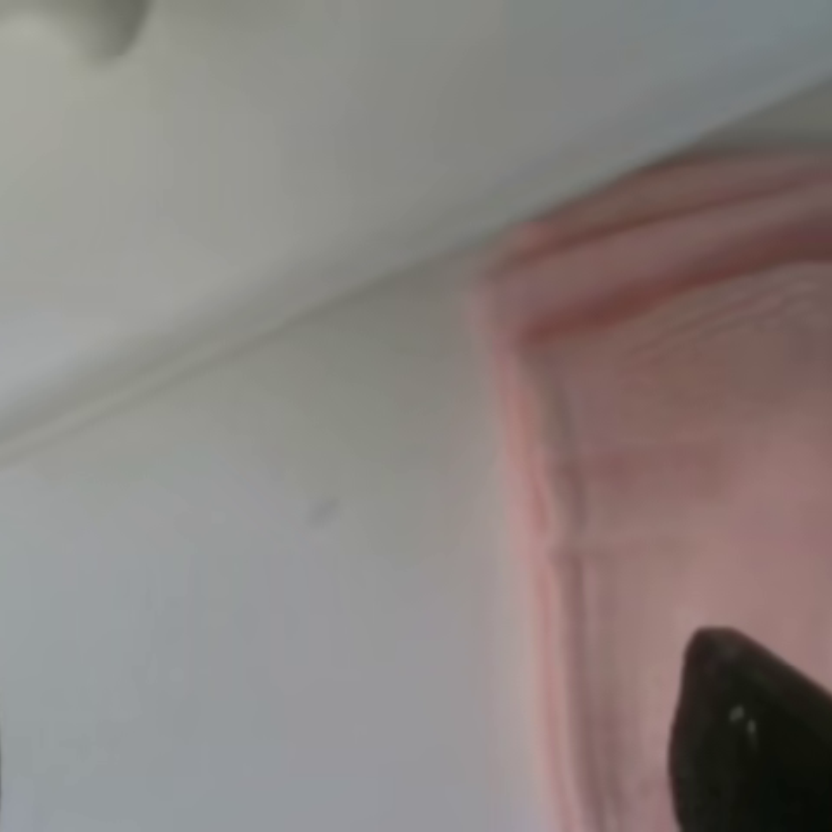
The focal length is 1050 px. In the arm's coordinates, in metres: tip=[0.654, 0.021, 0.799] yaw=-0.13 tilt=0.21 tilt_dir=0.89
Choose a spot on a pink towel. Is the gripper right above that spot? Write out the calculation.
Pink towel: at (675, 451)
Going straight down, the gripper lands at: (269, 510)
Gap right in the picture ≈ 0.074 m
Gap up in the picture ≈ 0.009 m
Picture right, in the arm's axes = (cos(yaw), sin(yaw)) = (cos(-0.13), sin(-0.13)) = (0.992, -0.130)
Picture up, in the arm's axes = (-sin(yaw), cos(yaw)) = (0.130, 0.992)
Move = gap right × picture right + gap up × picture up = 0.074 × (0.992, -0.130) + 0.009 × (0.130, 0.992) = (0.075, -0.001) m
New position = tip + move = (0.654, 0.021) + (0.075, -0.001) = (0.729, 0.020) m
Length of the move = √(0.075² + (-0.001)²) = 0.075 m
Lined up (within 0.02 m)? 0.075 ≥ 0.02, so no
